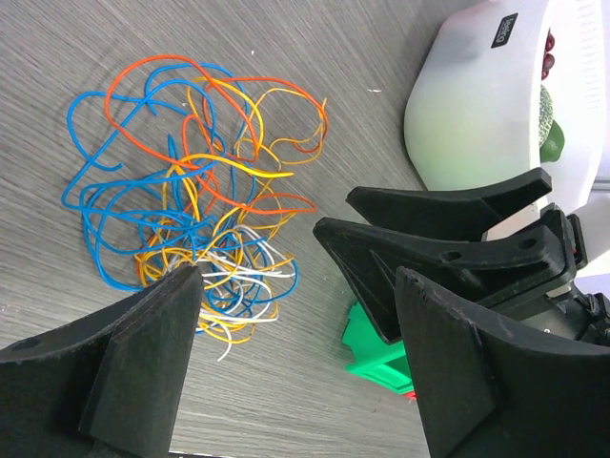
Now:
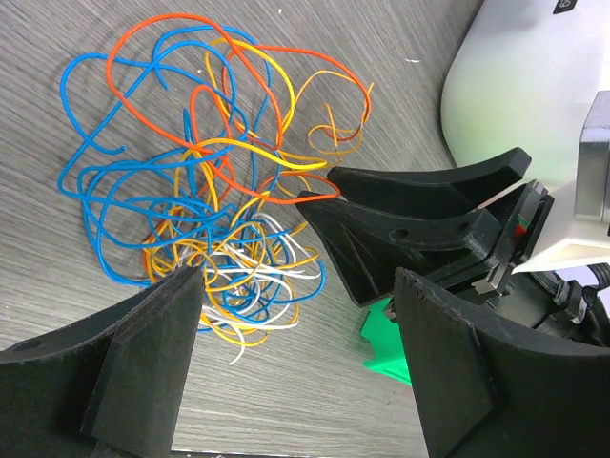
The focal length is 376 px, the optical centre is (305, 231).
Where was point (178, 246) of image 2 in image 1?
[168, 254]
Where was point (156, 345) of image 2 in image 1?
on the gripper
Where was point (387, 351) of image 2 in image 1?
[366, 354]
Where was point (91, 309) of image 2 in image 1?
[90, 312]
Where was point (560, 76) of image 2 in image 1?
[500, 99]
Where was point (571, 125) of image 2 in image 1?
[512, 140]
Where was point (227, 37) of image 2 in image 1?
[204, 73]
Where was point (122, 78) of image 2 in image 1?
[117, 112]
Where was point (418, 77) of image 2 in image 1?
[381, 105]
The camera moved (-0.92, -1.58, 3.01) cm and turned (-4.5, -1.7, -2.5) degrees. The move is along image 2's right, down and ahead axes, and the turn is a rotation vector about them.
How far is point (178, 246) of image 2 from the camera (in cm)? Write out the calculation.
Match in image 1: (168, 254)
Lens distortion: small
Without the rotation = (168, 254) rotated by (4.5, 1.7, 2.5) degrees = (180, 219)
Shift in y = 219 - 246 = -27 px
Pixels from centre = 219 - 231 = -12 px
Depth = (focal length * move down - pixels from centre * move ahead) / shift = (376 * (-1.58) - (-12) * 3.01) / (-27) = (-594.08 - (-36.12)) / (-27) = -557.96 / (-27) = 20.7 cm
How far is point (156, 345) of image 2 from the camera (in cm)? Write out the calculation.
Match in image 1: it moves with the camera, so can't triangulate
Depth: about 10.3 cm
